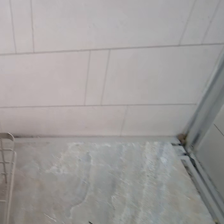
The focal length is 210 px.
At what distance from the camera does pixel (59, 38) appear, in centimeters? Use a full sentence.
The range from the camera to pixel (59, 38) is 43.3 centimeters.
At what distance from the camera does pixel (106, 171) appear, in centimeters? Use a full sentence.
The range from the camera to pixel (106, 171) is 47.8 centimeters.
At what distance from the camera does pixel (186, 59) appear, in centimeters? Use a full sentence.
The range from the camera to pixel (186, 59) is 52.2 centimeters.
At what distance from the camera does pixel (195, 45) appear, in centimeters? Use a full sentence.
The range from the camera to pixel (195, 45) is 51.0 centimeters.
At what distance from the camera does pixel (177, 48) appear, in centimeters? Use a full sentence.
The range from the camera to pixel (177, 48) is 50.5 centimeters.
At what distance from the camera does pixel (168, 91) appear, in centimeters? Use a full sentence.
The range from the camera to pixel (168, 91) is 55.7 centimeters.
